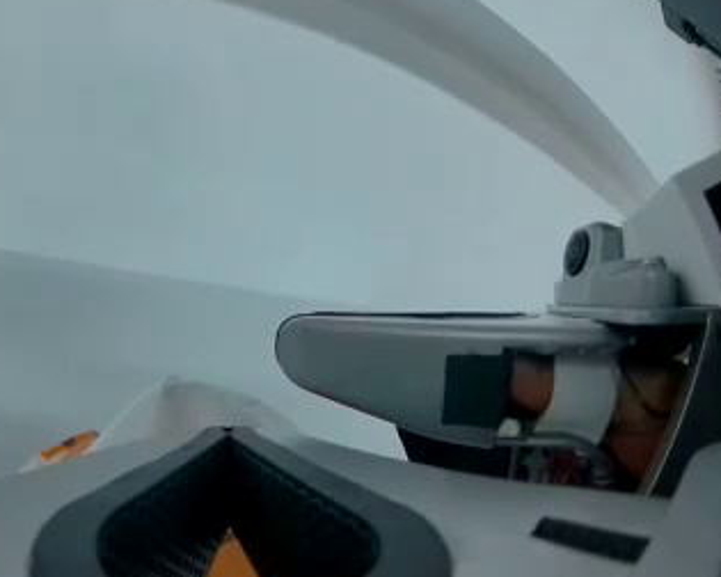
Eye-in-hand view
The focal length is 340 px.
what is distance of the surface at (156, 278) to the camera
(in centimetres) 57.7cm from the camera.
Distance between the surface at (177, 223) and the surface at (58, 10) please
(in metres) roughly 0.483m
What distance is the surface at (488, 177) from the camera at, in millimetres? 1013mm from the camera.
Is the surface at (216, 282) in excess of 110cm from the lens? no
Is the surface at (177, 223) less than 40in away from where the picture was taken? yes
